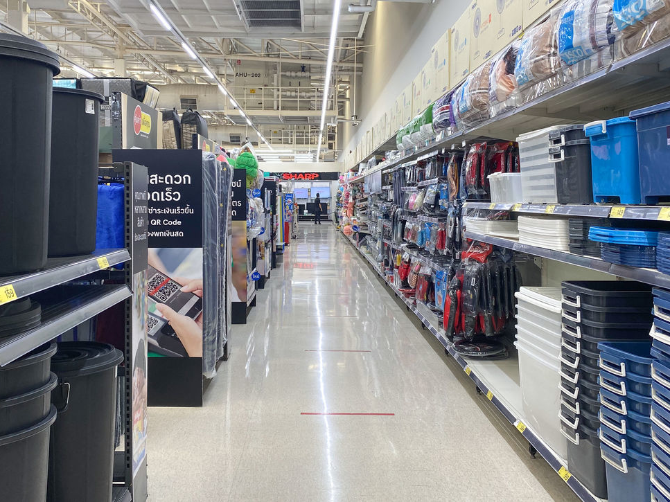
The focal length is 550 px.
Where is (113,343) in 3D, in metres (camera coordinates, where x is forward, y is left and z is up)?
(2.29, 0.94, -0.40)

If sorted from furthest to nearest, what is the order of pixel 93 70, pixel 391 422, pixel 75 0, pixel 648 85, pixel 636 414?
pixel 93 70, pixel 75 0, pixel 391 422, pixel 648 85, pixel 636 414

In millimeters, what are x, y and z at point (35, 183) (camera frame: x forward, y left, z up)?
(1271, 710, 161)

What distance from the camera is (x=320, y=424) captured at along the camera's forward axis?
3333 millimetres

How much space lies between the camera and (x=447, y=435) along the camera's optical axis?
319 cm

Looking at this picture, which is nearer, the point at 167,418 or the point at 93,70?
the point at 167,418

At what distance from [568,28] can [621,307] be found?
45.4 inches

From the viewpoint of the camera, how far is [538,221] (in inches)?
107

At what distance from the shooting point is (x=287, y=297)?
25.9 feet

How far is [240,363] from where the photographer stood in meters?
4.63

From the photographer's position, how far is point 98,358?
70.4 inches

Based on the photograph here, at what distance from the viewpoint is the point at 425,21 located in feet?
26.8

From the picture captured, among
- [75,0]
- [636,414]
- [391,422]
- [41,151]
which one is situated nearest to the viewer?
[41,151]

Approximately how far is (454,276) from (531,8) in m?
1.97

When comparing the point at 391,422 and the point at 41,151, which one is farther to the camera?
the point at 391,422

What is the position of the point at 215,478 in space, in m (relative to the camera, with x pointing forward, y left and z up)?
(2.64, 0.58, -1.11)

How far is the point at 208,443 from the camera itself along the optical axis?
120 inches

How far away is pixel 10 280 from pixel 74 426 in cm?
75

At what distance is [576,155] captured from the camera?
7.60 ft

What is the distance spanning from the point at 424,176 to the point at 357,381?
97.2 inches

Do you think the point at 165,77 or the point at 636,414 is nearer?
the point at 636,414

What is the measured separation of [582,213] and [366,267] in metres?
9.55

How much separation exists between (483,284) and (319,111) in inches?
727
